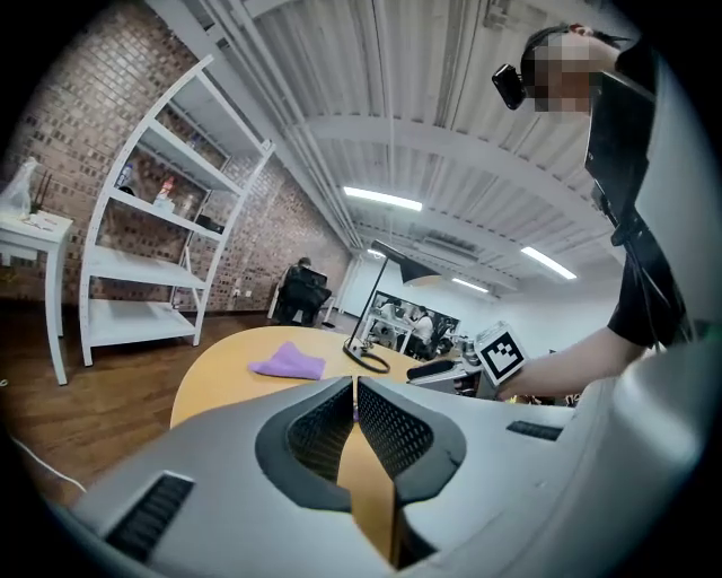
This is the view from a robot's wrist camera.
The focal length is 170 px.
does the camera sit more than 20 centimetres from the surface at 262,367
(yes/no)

Yes

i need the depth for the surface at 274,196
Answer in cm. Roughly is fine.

Depth: 215 centimetres.

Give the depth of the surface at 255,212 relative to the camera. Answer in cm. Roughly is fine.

It's about 197 centimetres away.

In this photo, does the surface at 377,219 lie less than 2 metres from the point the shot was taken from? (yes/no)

No

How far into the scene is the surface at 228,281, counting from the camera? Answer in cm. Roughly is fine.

It's roughly 192 centimetres from the lens.

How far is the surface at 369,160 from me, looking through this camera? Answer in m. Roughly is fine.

The camera is 2.27 metres from the surface at 369,160.

